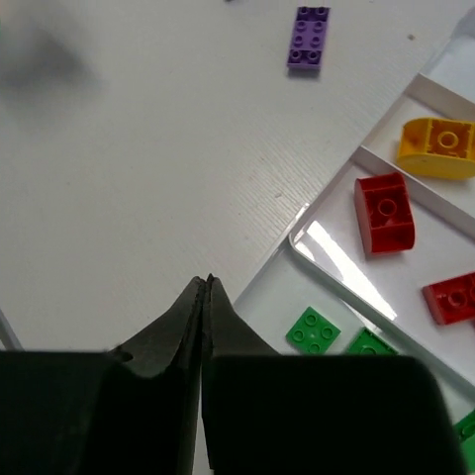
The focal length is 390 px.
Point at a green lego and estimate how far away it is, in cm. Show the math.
Pixel: (314, 333)
Edge pixels: (296, 322), (328, 347)
Size in the image = √((328 − 296)² + (347 − 322)²) = 41 px
Actual size ≈ 3.1 cm
Depth = focal length × actual size ÷ size in the image = 390 × 3.1 ÷ 41 = 29.5 cm
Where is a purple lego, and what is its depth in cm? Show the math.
Pixel: (312, 20)
Edge pixels: (292, 34), (324, 40)
Size in the image = √((324 − 292)² + (40 − 34)²) = 33 px
Actual size ≈ 3.1 cm
Depth = focal length × actual size ÷ size in the image = 390 × 3.1 ÷ 33 = 36.6 cm
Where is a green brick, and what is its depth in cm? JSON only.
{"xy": [366, 343], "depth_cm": 30.8}
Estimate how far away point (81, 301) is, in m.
0.377
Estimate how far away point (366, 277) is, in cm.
32.4
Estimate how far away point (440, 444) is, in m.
0.030
